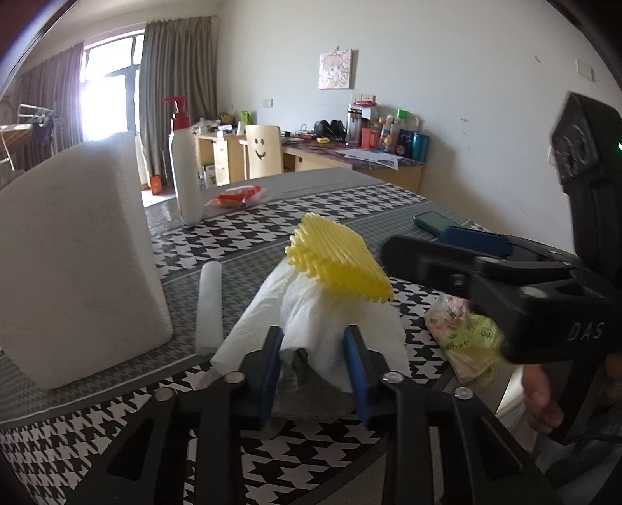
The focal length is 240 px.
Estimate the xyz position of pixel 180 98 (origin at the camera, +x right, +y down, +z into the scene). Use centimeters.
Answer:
(-18.1, -23.5, 22.7)

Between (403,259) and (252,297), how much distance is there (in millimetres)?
155

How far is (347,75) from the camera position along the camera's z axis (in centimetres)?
112.5

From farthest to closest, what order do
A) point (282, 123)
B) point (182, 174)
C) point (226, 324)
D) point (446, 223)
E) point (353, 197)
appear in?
1. point (282, 123)
2. point (353, 197)
3. point (446, 223)
4. point (182, 174)
5. point (226, 324)

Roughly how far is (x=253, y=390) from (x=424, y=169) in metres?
1.294

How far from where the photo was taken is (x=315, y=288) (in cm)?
12.9

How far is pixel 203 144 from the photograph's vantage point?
6.879 ft

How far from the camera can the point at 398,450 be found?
0.045 metres

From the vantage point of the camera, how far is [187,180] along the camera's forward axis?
0.934 ft

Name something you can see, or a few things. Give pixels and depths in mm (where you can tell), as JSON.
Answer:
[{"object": "houndstooth tablecloth", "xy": [241, 237], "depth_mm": 302}, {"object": "crumpled white paper towel", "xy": [311, 323], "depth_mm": 108}, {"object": "lotion bottle", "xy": [187, 167], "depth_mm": 277}, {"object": "yellow foam net", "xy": [338, 260]}, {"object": "dark phone", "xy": [435, 222], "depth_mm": 361}, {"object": "red packet", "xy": [237, 196], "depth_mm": 367}]

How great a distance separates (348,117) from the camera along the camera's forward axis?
1.081 meters

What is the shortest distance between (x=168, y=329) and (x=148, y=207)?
1.182 ft

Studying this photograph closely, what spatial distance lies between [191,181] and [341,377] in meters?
0.317

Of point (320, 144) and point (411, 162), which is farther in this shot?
point (320, 144)

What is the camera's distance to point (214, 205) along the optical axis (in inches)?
14.94

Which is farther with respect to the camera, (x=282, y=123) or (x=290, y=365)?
(x=282, y=123)

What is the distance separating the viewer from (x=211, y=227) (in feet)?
1.050

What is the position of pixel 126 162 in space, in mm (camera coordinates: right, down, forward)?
(-121, -70, 108)
